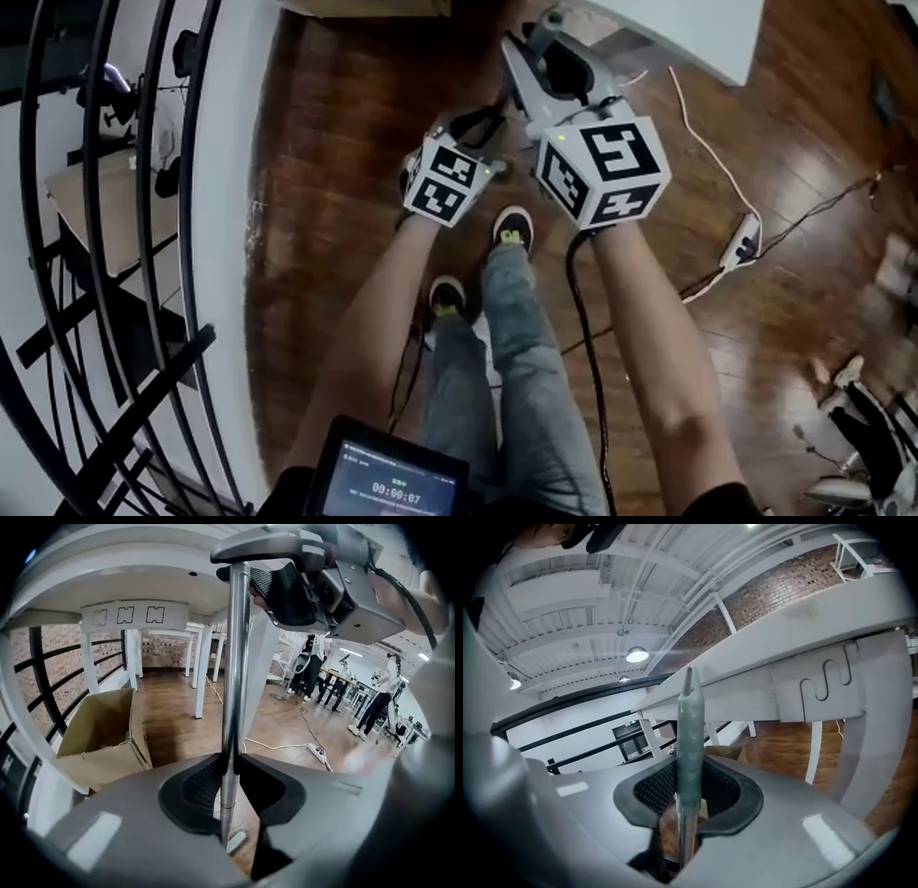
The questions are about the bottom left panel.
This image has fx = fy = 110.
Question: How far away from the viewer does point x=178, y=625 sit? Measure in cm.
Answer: Roughly 35.5 centimeters

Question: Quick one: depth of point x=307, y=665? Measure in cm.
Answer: Roughly 171.0 centimeters

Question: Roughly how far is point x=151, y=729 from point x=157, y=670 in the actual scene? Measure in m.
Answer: Roughly 1.373 meters

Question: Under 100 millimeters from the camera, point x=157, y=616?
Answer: No

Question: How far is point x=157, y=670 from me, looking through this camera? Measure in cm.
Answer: Roughly 154.8 centimeters

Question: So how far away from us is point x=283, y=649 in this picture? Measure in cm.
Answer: Roughly 251.8 centimeters

